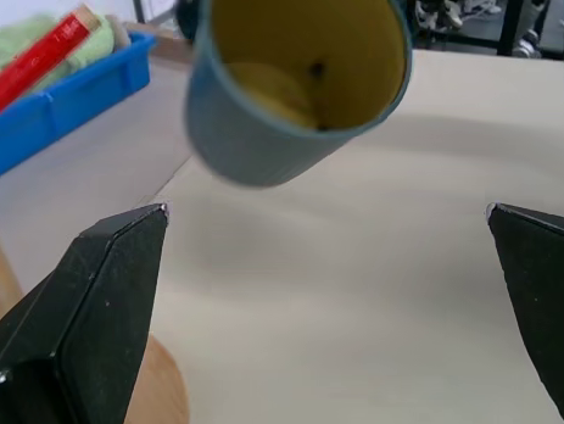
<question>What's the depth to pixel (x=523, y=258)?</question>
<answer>About 9.2 cm</answer>
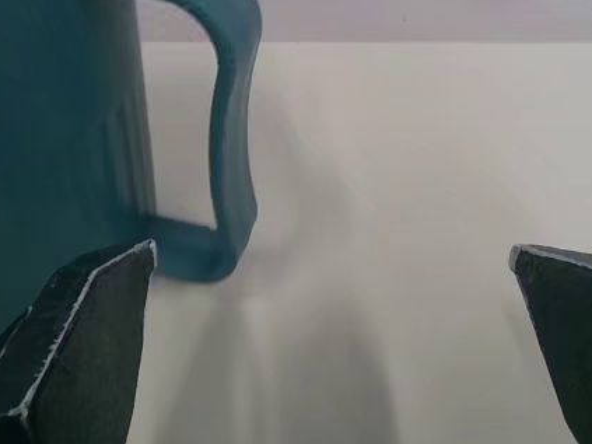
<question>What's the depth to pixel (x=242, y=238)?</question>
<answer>About 13.0 cm</answer>
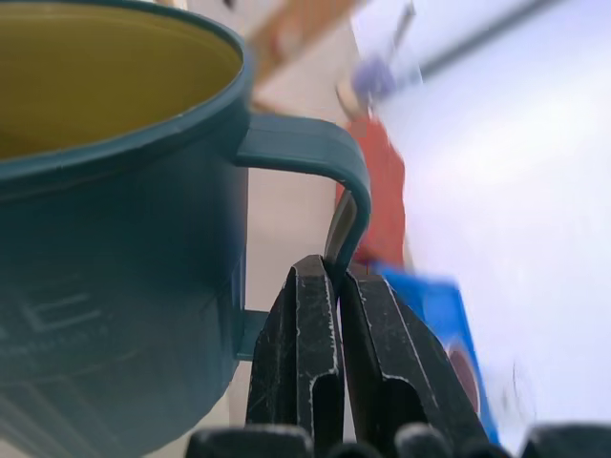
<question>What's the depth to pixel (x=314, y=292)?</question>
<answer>About 7.4 cm</answer>
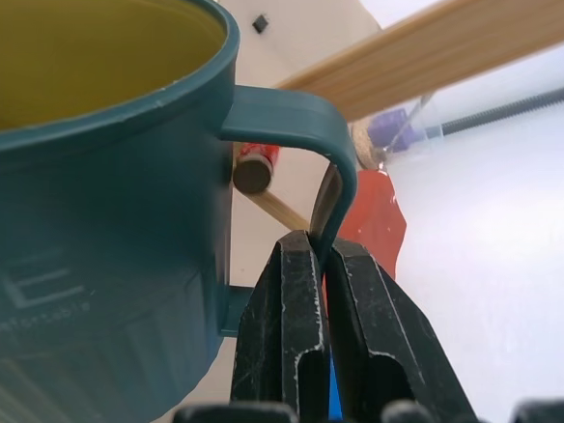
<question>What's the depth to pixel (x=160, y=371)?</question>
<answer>About 10.0 cm</answer>
